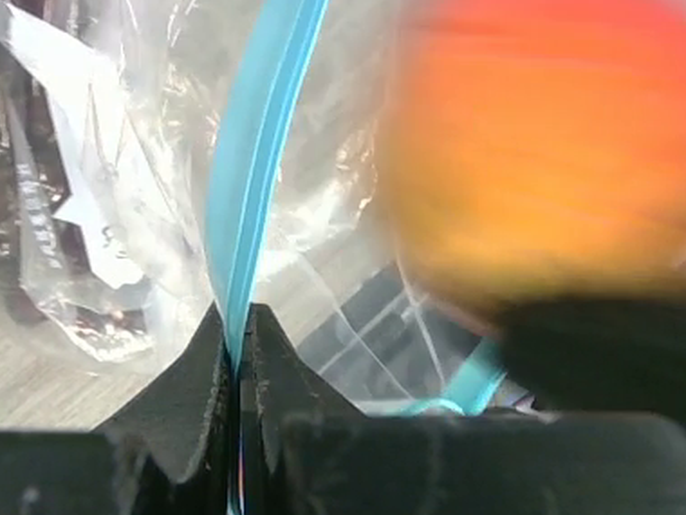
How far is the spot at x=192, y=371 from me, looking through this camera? 10.1 cm
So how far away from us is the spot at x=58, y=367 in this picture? 29.5 cm
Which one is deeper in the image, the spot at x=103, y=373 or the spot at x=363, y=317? the spot at x=363, y=317
